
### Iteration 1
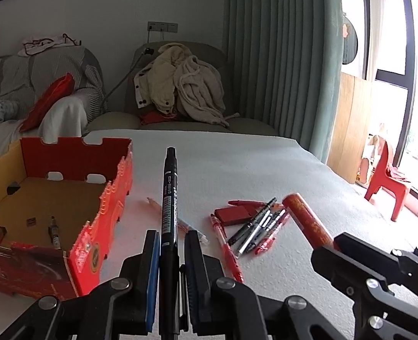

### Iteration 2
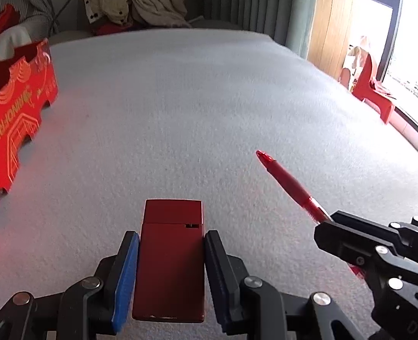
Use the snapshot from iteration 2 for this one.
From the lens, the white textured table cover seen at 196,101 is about 29 cm away.
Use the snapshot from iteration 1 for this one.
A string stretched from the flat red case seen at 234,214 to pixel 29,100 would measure 168 cm.
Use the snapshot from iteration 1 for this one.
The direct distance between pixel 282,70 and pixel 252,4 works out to 64 cm.
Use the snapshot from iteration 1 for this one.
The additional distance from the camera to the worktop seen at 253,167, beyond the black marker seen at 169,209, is 44 cm.
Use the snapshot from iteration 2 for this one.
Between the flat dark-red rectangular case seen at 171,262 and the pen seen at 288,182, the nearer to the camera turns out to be the flat dark-red rectangular case.
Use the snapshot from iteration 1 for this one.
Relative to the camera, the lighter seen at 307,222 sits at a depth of 14 cm.
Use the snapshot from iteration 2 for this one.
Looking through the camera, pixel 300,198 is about 15 cm away.
